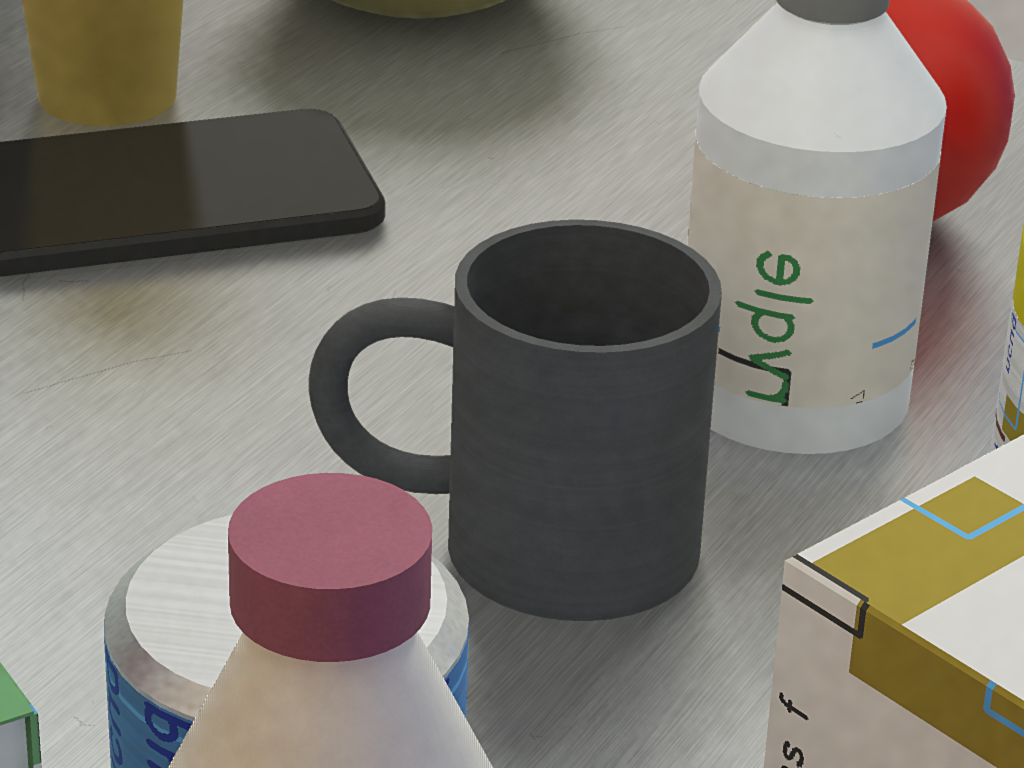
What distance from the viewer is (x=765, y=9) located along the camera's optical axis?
1039 mm

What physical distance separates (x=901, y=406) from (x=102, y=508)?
8.79 inches

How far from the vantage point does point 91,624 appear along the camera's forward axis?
0.71 metres

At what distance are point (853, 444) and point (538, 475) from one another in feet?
0.42

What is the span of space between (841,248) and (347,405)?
13.8 cm

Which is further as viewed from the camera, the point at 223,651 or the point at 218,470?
the point at 218,470

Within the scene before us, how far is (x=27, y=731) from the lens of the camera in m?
0.65

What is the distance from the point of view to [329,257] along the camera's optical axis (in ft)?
2.86

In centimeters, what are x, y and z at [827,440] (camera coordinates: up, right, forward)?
(-1.6, 8.7, 78.5)

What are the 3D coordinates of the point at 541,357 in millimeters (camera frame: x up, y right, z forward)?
(6, 7, 679)

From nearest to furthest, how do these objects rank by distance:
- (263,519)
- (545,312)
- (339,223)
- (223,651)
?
(263,519), (223,651), (545,312), (339,223)

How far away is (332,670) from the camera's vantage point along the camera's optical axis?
41.6 centimetres

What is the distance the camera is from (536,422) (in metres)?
0.69

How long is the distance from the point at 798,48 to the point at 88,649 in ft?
0.78

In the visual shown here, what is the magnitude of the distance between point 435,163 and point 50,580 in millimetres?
254

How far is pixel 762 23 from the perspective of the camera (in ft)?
2.48

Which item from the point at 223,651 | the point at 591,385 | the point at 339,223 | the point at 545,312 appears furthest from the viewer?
the point at 339,223

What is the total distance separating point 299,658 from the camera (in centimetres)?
41.3

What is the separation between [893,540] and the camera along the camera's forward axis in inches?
18.24

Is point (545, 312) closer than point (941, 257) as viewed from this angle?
Yes

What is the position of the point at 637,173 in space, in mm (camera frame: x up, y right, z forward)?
(68, 41, 926)

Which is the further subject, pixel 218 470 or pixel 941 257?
pixel 941 257

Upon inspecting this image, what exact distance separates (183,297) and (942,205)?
23.2 cm
